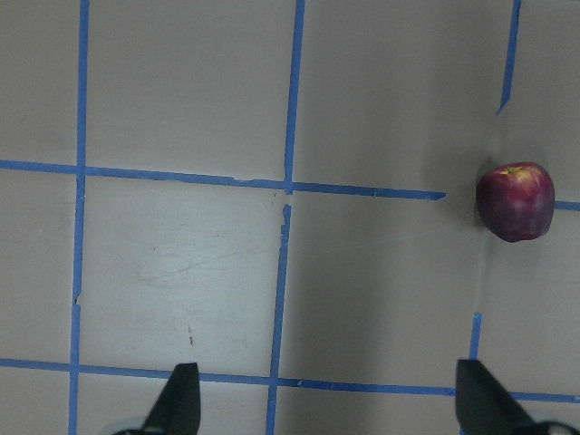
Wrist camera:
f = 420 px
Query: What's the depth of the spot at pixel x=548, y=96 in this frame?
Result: Roughly 0.483 metres.
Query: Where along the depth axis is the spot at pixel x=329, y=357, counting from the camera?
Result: Roughly 0.510 metres.
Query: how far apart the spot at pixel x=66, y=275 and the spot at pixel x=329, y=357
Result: Roughly 0.328 metres.
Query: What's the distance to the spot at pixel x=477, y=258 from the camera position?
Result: Roughly 0.501 metres.
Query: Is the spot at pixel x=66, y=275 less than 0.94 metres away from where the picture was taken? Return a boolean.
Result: True
